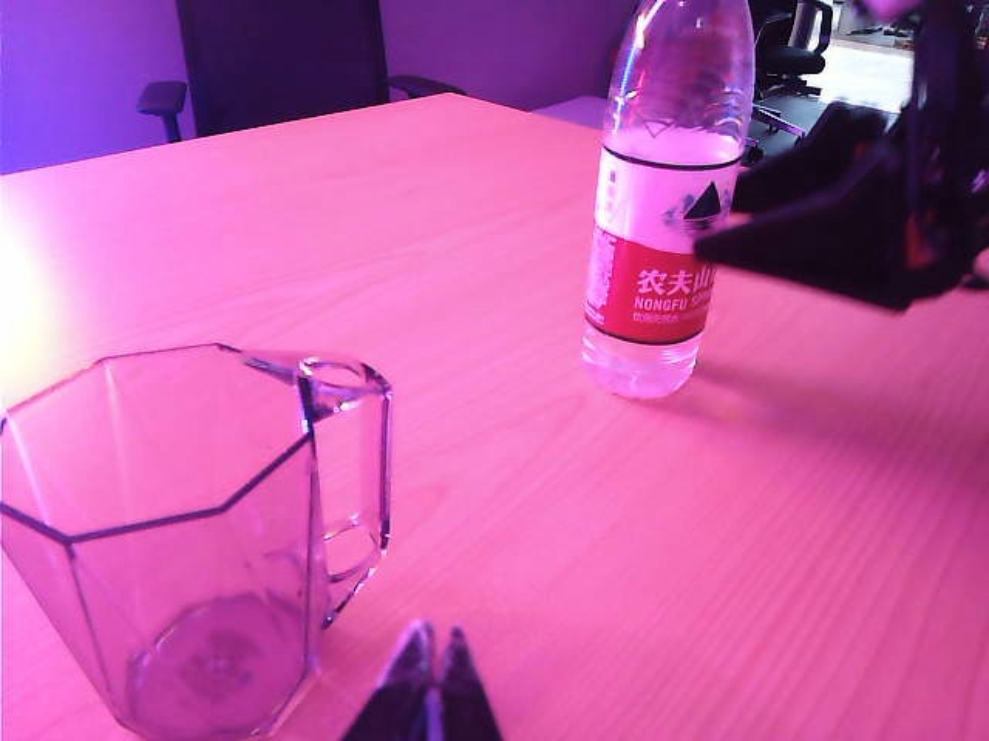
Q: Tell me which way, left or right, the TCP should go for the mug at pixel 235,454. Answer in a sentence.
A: In this image, the mug at pixel 235,454 sits on the gripper's left.
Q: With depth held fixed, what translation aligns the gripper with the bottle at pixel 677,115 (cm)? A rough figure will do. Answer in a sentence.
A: The horizontal and vertical correction to target the bottle at pixel 677,115 is 8 centimetres to the right and 3 centimetres up.
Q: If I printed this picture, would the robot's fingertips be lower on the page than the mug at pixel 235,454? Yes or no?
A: Yes.
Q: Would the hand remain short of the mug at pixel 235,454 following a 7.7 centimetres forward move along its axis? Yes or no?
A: Yes.
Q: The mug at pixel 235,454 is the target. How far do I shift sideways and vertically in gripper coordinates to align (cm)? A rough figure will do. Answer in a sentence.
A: To center the mug at pixel 235,454 on the tool axis, the gripper moves 8 centimetres to the left and 6 centimetres down.
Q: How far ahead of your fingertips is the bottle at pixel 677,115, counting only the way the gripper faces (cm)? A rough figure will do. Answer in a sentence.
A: To be level with the bottle at pixel 677,115, the gripper must still advance 24 centimetres.
